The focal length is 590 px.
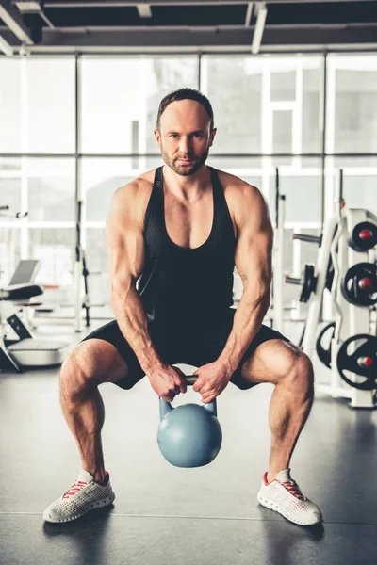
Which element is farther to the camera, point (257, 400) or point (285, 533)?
point (257, 400)

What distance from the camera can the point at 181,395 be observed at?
3.27m

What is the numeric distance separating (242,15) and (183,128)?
5995mm

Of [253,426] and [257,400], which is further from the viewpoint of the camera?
[257,400]

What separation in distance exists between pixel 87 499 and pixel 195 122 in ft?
3.66

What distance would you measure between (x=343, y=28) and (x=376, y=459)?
6.20m

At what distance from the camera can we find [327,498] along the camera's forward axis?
183 cm

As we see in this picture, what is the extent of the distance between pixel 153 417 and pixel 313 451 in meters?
0.85

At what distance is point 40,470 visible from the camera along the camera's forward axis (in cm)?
207

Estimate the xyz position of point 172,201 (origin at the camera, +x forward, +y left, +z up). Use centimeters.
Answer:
(180, 5, 24)

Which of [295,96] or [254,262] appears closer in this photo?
[254,262]

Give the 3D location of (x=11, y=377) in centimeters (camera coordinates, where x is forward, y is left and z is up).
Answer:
(381, 113, -61)

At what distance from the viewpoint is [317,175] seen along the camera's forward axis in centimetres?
707

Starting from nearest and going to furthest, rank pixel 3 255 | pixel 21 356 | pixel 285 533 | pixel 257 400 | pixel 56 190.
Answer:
pixel 285 533 → pixel 257 400 → pixel 21 356 → pixel 3 255 → pixel 56 190

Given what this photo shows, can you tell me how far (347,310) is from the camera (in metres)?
3.12

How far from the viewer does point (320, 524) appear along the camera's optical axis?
5.37 ft

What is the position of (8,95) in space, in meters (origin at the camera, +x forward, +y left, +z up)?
(8.05, 2.45, 2.54)

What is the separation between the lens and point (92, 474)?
1.75 meters

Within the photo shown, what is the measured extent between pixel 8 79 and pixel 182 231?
699 cm

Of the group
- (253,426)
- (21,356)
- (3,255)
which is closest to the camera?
(253,426)

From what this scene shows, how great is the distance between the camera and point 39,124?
26.0ft

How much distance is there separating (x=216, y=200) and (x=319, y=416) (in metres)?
1.53

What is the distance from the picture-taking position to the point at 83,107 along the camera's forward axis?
7.14 metres
